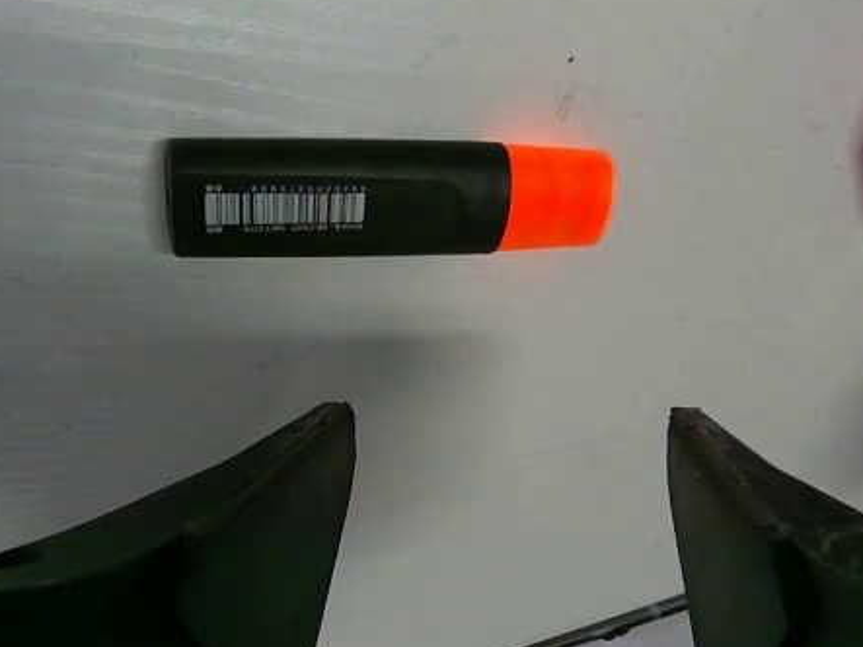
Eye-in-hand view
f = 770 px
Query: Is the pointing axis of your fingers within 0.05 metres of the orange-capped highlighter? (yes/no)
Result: yes
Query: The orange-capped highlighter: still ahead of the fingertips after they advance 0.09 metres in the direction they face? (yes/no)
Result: no
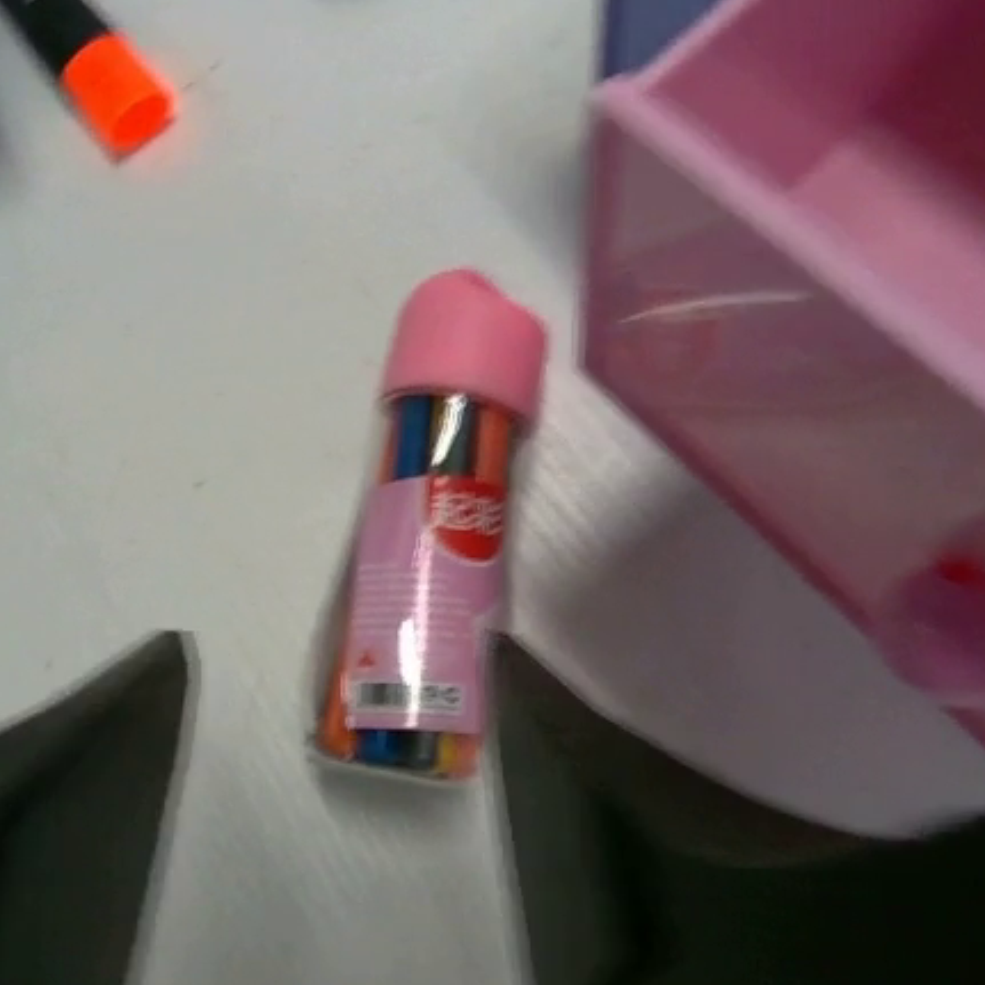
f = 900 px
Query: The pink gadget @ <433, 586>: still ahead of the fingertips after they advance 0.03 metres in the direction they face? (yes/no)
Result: yes
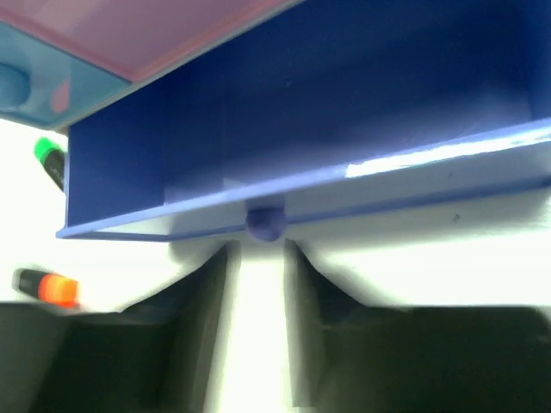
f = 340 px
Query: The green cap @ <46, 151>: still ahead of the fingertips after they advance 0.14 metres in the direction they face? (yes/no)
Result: yes
